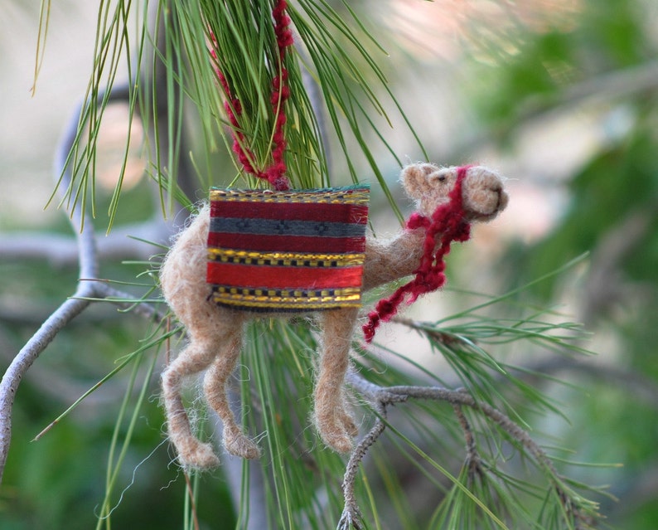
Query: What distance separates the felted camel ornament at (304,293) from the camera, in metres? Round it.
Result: 0.32 metres
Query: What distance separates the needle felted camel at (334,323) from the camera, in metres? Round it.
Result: 0.32 metres
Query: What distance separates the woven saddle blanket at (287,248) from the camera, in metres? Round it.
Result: 0.32 metres
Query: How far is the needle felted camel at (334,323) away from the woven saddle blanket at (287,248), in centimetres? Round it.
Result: 3 centimetres
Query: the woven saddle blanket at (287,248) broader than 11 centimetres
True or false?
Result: False
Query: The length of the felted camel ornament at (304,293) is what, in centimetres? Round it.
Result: 12 centimetres
